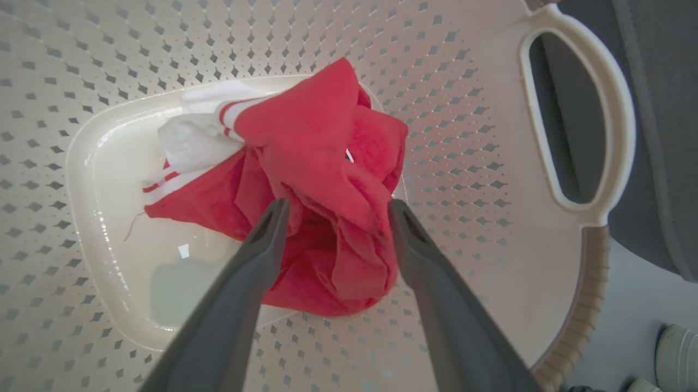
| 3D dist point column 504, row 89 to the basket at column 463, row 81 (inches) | 1.0 |
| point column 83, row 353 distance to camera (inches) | 5.6 |
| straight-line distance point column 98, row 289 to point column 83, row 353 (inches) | 1.6 |
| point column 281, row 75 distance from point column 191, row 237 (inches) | 5.6 |
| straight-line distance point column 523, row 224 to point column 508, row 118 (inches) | 2.5 |
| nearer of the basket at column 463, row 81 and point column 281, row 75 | basket at column 463, row 81 |
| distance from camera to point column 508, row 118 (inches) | 6.1 |
